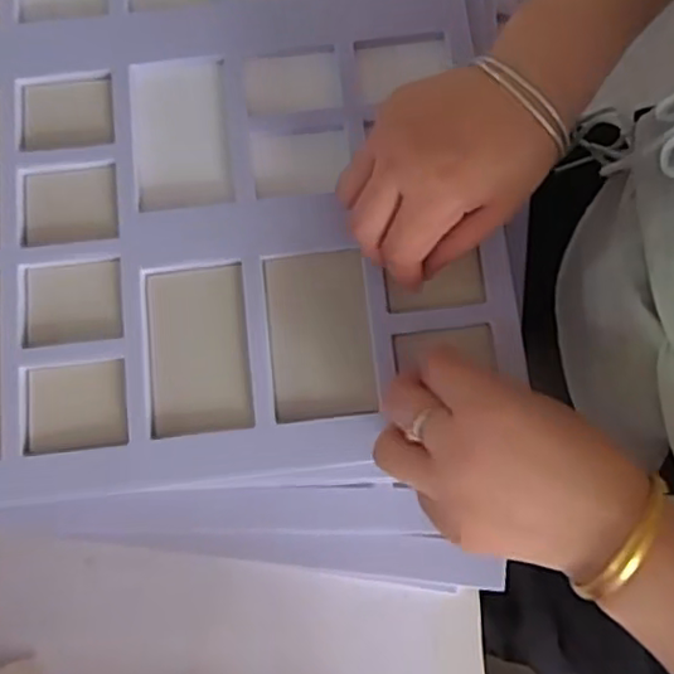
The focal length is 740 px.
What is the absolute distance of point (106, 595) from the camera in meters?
0.457

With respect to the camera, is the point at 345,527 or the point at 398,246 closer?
the point at 398,246

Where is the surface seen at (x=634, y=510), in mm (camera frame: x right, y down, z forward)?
(124, 71, 312)

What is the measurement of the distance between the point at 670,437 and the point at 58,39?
0.399 metres

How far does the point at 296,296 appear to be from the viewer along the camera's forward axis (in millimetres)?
410

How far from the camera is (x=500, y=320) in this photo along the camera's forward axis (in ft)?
1.319

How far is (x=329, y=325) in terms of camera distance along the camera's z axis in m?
0.408

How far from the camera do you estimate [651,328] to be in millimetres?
361

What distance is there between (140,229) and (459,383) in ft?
0.644

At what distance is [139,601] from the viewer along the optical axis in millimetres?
455

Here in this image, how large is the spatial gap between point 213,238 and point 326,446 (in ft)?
0.422

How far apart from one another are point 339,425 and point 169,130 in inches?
7.56

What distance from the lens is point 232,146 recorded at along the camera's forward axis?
0.418 m

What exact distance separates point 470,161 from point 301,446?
0.557ft

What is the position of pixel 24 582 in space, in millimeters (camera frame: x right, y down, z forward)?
(-181, 141, 456)

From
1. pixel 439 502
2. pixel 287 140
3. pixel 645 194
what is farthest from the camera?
pixel 287 140

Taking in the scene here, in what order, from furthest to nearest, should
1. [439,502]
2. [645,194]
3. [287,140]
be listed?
[287,140], [645,194], [439,502]

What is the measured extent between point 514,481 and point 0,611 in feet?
1.037

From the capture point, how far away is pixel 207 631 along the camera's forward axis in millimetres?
451

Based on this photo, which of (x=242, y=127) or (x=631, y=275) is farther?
(x=242, y=127)

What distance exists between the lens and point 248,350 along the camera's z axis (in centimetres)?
40.7

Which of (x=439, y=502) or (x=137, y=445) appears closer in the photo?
(x=439, y=502)

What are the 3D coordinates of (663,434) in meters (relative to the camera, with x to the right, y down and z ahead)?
(0.159, 0.046, 0.363)
